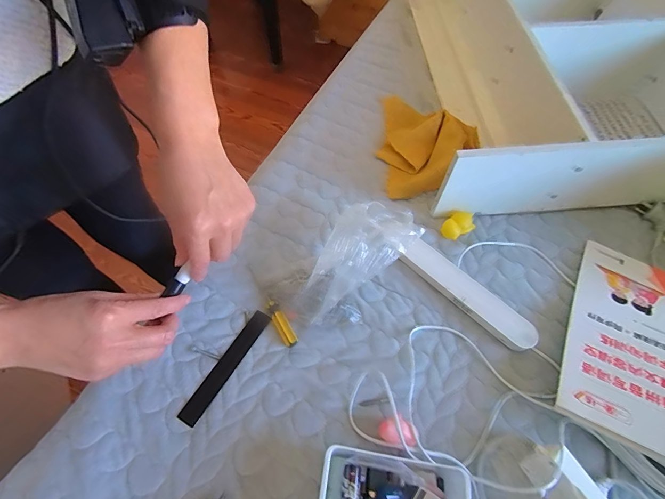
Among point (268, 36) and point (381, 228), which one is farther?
point (268, 36)

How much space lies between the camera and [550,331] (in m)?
0.49

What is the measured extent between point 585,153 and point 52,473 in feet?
2.44

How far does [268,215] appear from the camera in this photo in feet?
1.86

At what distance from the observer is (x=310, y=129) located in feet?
2.16

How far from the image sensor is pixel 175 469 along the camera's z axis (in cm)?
38.7

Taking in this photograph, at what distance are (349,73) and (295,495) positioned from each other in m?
0.74

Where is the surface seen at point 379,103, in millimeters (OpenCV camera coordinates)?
(93, -286, 689)

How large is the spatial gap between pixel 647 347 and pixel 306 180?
0.54 m

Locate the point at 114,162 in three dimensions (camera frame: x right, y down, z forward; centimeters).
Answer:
(-28.3, -11.3, 45.6)

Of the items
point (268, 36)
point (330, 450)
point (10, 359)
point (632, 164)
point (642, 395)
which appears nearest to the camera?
point (10, 359)

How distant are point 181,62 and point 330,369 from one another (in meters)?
0.37

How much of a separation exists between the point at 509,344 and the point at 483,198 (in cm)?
22.2

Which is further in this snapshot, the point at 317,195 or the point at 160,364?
the point at 317,195

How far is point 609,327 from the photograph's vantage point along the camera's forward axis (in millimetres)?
472

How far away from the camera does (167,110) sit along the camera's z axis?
285 millimetres

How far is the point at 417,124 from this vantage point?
0.64 m

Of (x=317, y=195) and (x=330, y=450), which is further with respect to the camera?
(x=317, y=195)

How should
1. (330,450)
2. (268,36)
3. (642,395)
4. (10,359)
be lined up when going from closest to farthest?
(10,359), (330,450), (642,395), (268,36)

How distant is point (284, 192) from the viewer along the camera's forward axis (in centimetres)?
59.3

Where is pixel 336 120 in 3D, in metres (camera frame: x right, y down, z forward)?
(0.008, -0.248, 0.673)

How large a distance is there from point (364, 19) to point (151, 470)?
1469 millimetres

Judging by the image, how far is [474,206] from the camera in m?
0.56
